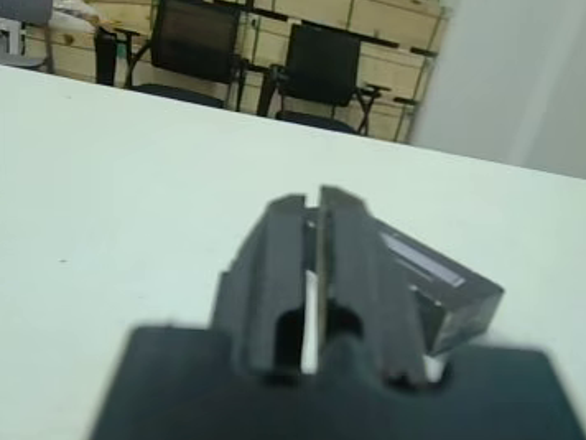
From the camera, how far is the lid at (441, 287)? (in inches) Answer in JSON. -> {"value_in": 9.0}
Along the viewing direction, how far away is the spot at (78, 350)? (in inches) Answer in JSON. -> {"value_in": 6.9}
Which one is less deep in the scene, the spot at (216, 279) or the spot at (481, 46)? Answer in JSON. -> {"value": "spot at (216, 279)"}
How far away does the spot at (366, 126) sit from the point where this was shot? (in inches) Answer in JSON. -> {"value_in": 112.9}
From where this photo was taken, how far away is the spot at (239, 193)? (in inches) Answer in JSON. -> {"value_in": 14.9}
